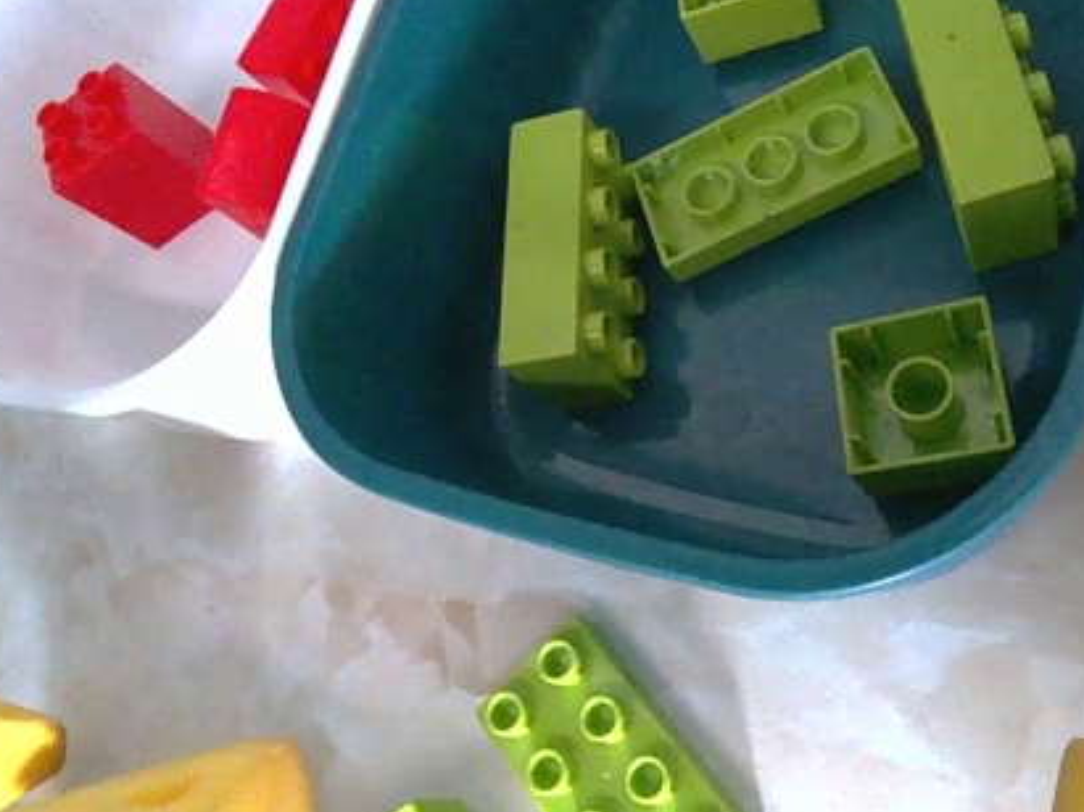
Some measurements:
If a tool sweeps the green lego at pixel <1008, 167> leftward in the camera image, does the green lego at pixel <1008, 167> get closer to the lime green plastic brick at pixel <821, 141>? yes
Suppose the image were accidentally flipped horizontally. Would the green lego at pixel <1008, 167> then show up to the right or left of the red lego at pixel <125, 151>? left
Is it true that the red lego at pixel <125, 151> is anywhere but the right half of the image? yes
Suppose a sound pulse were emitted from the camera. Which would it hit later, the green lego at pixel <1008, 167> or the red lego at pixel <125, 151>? the red lego
